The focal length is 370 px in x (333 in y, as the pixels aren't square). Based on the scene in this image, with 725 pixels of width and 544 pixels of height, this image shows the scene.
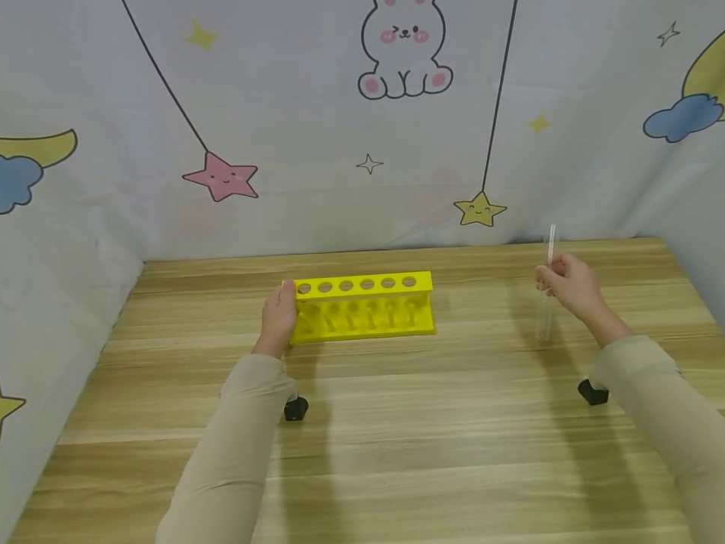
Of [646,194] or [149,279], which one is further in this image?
[149,279]

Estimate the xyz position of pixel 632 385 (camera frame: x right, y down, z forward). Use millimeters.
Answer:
(275, 128, 349)

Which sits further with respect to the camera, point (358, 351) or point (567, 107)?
point (358, 351)

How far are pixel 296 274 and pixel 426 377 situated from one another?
31.1 cm

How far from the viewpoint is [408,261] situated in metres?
0.69

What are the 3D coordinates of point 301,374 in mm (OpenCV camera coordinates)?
(-92, 174, 578)

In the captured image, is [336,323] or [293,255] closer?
[336,323]

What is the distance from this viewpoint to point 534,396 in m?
0.52

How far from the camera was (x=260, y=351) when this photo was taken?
19.31 inches

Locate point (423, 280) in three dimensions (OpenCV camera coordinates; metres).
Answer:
(0.093, 0.014, 0.554)

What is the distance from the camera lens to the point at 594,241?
675 mm

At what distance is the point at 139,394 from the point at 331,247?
1.298 ft

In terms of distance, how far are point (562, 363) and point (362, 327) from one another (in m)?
0.31

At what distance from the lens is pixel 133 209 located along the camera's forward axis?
2.148 feet

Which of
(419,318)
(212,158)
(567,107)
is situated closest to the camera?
(567,107)

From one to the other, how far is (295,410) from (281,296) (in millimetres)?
179

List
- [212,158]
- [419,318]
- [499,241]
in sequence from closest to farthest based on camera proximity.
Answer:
[212,158], [419,318], [499,241]

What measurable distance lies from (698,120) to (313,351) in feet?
2.21

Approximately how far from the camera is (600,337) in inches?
16.28

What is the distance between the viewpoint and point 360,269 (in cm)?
68.6

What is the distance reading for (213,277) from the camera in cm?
71.4

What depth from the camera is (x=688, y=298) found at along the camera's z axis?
1.883 feet

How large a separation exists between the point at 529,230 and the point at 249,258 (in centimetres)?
53.3
